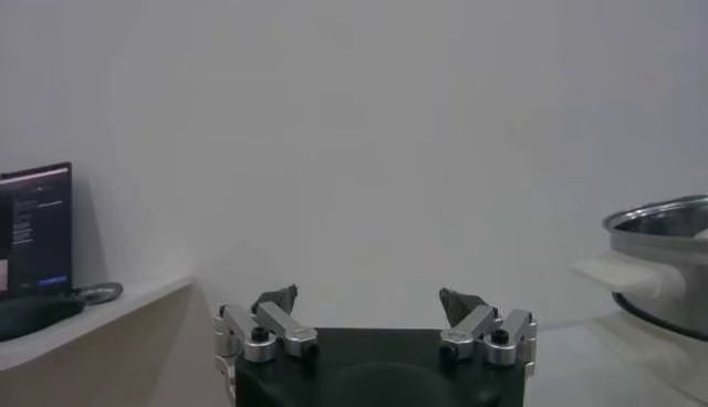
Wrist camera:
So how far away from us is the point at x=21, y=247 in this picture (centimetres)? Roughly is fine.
Approx. 69cm.

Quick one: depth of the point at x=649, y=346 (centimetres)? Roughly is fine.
Approx. 29cm.

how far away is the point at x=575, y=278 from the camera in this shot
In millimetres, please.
Approx. 630mm.

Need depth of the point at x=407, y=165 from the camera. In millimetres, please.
Approx. 646mm.

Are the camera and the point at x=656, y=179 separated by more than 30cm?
Yes.

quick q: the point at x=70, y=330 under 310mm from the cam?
No.

